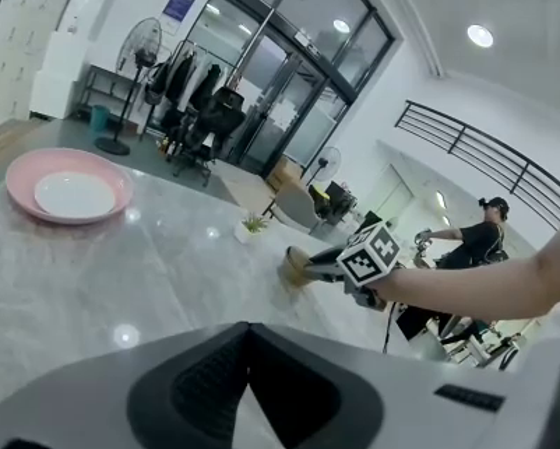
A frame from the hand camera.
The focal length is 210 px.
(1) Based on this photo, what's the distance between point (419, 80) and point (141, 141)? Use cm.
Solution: Estimated: 643 centimeters.
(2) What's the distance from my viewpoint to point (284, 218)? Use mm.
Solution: Roughly 1855 millimeters.
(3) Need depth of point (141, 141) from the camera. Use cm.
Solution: 244 centimeters from the camera.
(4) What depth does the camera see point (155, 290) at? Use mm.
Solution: The depth is 287 millimeters.
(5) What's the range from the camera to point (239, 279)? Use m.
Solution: 0.43 meters or so.
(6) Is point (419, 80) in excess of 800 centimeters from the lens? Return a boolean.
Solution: False
